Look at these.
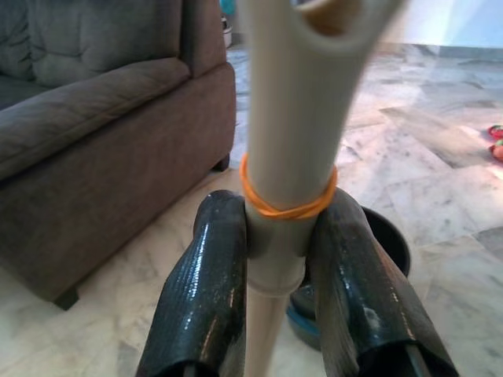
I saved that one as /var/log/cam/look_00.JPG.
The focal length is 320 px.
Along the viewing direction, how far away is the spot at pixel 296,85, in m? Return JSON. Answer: {"answer_m": 0.079}
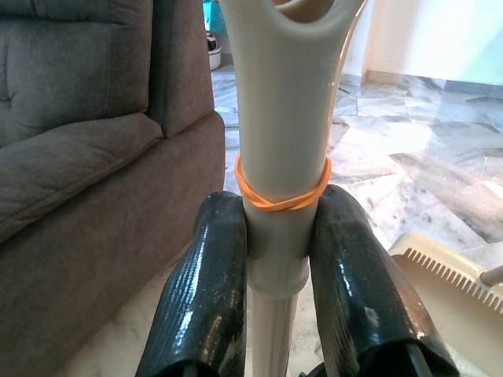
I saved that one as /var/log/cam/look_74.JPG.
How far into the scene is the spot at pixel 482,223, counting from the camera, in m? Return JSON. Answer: {"answer_m": 1.144}
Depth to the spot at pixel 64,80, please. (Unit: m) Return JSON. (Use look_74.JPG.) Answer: {"answer_m": 0.656}
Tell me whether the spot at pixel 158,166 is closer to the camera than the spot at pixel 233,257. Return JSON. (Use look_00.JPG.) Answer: {"answer": false}
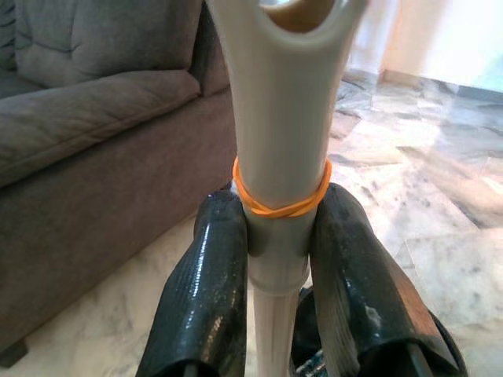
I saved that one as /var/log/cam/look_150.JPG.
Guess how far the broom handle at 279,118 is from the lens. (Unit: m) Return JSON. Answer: {"answer_m": 0.064}
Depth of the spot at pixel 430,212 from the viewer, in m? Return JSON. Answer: {"answer_m": 1.219}
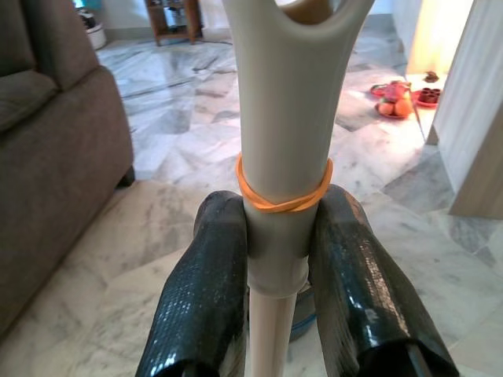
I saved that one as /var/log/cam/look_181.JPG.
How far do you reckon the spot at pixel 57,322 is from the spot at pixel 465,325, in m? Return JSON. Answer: {"answer_m": 1.055}
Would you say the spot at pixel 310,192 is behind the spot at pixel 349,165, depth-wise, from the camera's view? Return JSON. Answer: {"answer": false}
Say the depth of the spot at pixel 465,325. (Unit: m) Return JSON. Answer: {"answer_m": 0.776}
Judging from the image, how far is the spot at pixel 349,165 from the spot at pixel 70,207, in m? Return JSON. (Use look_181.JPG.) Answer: {"answer_m": 0.957}
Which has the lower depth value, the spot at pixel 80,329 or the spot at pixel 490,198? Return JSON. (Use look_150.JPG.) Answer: {"answer": "spot at pixel 80,329"}
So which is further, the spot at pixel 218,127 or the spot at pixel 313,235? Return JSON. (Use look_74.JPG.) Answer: {"answer": "spot at pixel 218,127"}
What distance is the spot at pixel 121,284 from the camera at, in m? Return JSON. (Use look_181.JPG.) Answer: {"answer_m": 0.938}
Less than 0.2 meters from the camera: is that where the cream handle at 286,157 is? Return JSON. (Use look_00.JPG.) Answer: {"answer": true}
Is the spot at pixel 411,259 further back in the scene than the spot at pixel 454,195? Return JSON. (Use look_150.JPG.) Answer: {"answer": false}
